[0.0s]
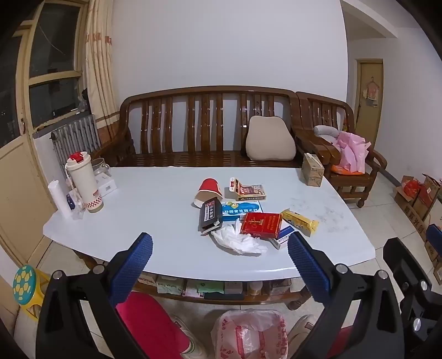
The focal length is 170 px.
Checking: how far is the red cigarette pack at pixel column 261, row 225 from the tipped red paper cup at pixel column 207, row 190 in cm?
17.3
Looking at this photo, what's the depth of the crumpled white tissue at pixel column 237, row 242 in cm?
33.5
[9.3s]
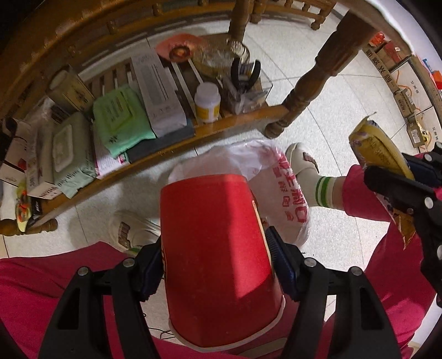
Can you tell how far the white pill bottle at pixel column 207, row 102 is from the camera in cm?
27.6
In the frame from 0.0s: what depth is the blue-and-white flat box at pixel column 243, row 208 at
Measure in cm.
44.4
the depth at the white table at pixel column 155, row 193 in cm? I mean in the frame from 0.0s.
54.6
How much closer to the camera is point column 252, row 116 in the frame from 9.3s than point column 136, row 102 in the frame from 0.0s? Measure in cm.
101.7
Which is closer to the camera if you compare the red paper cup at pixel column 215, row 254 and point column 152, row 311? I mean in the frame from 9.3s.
red paper cup at pixel column 215, row 254
